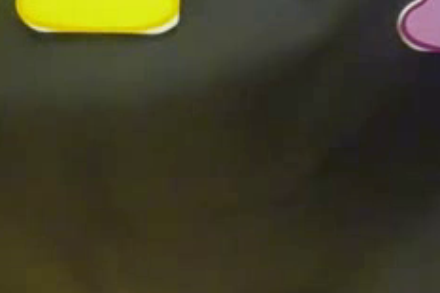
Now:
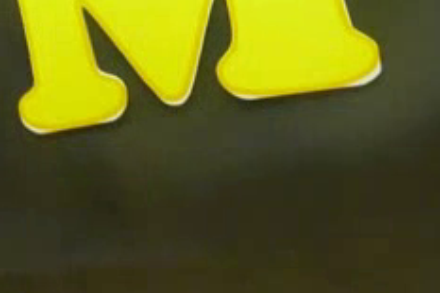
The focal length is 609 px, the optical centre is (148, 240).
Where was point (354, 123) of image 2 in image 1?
[141, 72]
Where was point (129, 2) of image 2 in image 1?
out of view
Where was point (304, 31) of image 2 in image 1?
out of view
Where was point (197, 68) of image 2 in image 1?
out of view
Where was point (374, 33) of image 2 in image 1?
out of view
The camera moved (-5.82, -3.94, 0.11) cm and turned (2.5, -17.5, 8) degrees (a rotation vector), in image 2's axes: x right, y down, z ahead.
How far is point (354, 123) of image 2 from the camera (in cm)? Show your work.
Same point in image 1: (141, 72)
Lens distortion: too large to triangulate
Depth by eye: about 54.5 cm
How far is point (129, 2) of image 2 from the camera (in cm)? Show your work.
Same point in image 1: out of view, so can't triangulate
Depth by eye: about 54.4 cm
